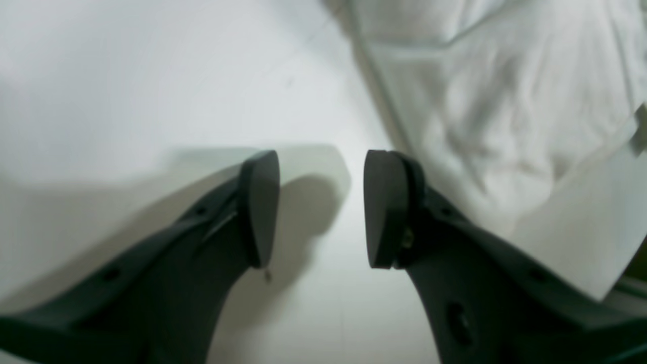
Input: Of the surface at (x=321, y=274) and the surface at (x=178, y=200), which one is farther from the camera?
[A] the surface at (x=321, y=274)
[B] the surface at (x=178, y=200)
Output: [A] the surface at (x=321, y=274)
Input: How far does the camera sit from the surface at (x=291, y=314)?
[A] 0.068 m
[B] 0.035 m
[C] 0.133 m
Output: [C] 0.133 m
Input: Guess how far the surface at (x=25, y=106) is from the lens.
[A] 0.181 m
[B] 0.097 m
[C] 0.052 m
[D] 0.338 m
Output: [B] 0.097 m
Input: 0.04 m — is the surface at (x=114, y=18) closer than that to the camera?
[A] No
[B] Yes
Output: [A] No
